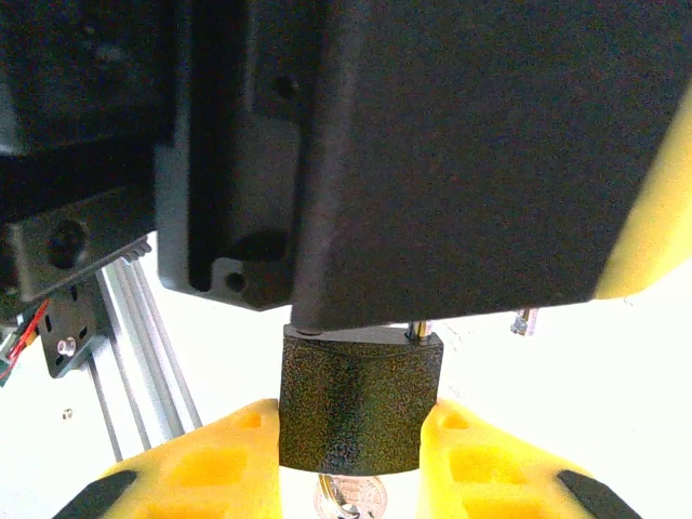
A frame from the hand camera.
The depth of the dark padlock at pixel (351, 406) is 0.08 metres.
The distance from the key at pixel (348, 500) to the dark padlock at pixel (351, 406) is 0.03 metres.
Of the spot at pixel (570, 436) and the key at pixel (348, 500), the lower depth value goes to the key at pixel (348, 500).
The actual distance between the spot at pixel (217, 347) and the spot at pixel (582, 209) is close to 0.23 metres.
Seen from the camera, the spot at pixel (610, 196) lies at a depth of 0.04 metres.
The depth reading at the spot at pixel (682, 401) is 0.14 metres.
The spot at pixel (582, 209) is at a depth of 0.04 metres.
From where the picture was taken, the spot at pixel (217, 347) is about 0.25 metres away.
